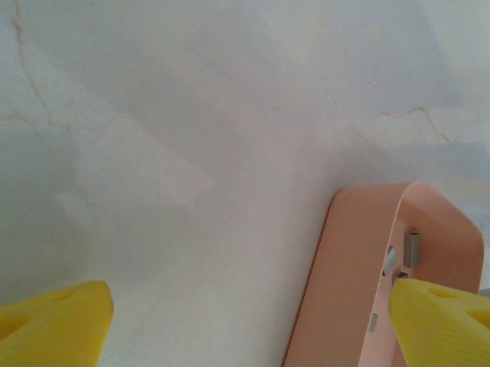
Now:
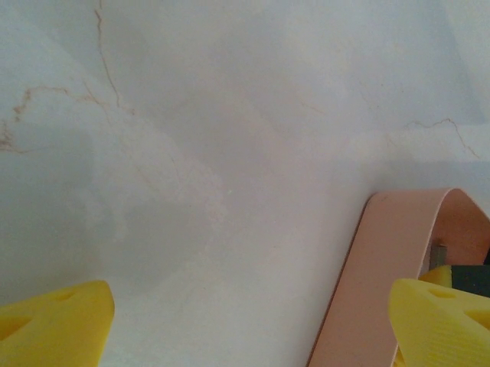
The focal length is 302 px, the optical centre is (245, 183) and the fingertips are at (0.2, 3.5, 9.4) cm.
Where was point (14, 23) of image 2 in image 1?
out of view
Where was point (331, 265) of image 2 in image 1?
[301, 263]
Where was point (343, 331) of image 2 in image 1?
[315, 329]
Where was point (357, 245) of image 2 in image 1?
[325, 243]
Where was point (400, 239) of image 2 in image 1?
[366, 236]
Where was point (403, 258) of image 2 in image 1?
[369, 256]
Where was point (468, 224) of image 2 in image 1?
[438, 213]
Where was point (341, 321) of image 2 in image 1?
[313, 319]
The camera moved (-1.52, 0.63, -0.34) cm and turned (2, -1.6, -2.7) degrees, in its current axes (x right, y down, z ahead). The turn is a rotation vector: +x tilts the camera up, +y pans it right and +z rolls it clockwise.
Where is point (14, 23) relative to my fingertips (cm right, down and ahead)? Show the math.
Same point in image 1: out of view, so can't triangulate
Depth by eye ≈ 8.8 cm
Right of the camera = (x - centre x) * depth / focal length = (14 - 245) * 8.8 / 302 = -6.7 cm
Down from the camera = (y - centre y) * depth / focal length = (23 - 183) * 8.8 / 302 = -4.7 cm
Offset = (right, down, depth) - fingertips = (-6.7, -4.7, 8.8) - (0.2, 3.5, 9.4) = (-6.9, -8.2, -0.6) cm
Is that point where the fingertips would close? no
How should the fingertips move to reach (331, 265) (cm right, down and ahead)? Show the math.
Same point in image 1: (301, 263)
Lens distortion: small
Without the rotation = (301, 263) rotated by (-2, 1.6, 2.7) degrees = (306, 278)
Parallax in x = 306 - 331 = -25 px
Pixels from centre = 306 - 245 = 61 px
Depth = (focal length * move right - pixels from centre * move ahead) / parallax = (302 * (-1.52) - 61 * (-0.34)) / (-25) = (-459.04 - (-20.74)) / (-25) = -438.3 / (-25) = 17.5 cm
Right of the camera = (x - centre x) * depth / focal length = (331 - 245) * 17.5 / 302 = 5.0 cm
Down from the camera = (y - centre y) * depth / focal length = (265 - 183) * 17.5 / 302 = 4.8 cm
Offset = (right, down, depth) - fingertips = (5.0, 4.8, 17.5) - (0.2, 3.5, 9.4) = (4.8, 1.3, 8.1) cm
Is that point where the fingertips would close? no
